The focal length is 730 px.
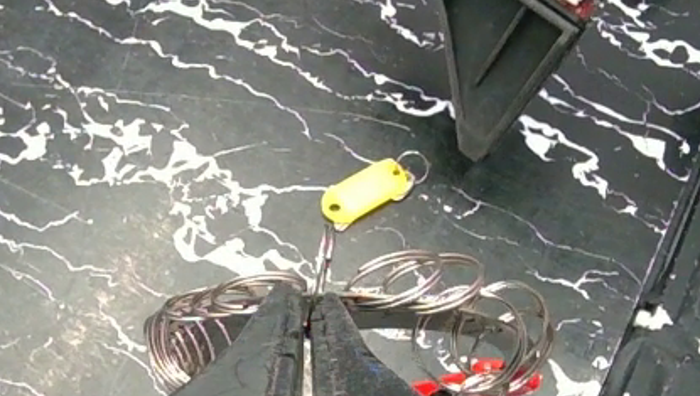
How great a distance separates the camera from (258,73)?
16.86 inches

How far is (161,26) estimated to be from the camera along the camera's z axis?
0.445m

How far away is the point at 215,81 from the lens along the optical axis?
1.389ft

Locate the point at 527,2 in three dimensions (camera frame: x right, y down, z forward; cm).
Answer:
(7.7, -8.5, 32.2)

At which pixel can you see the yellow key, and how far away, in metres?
[366, 191], 0.383 metres

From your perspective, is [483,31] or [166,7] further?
[166,7]

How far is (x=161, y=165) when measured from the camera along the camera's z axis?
391 millimetres

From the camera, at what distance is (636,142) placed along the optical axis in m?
0.415

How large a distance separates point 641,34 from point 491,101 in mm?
167

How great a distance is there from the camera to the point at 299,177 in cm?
39.1

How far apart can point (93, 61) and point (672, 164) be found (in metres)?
0.335

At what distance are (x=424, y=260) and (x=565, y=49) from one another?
0.391ft

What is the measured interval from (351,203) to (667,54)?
0.223 m

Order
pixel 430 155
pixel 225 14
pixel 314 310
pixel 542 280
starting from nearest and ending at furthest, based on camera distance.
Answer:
pixel 314 310
pixel 542 280
pixel 430 155
pixel 225 14

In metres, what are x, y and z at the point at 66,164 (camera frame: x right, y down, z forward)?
(-0.153, -0.018, 0.388)

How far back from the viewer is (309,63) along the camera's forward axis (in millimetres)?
434

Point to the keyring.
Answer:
[424, 282]

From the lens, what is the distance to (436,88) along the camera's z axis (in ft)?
1.405

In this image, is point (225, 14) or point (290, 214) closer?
point (290, 214)
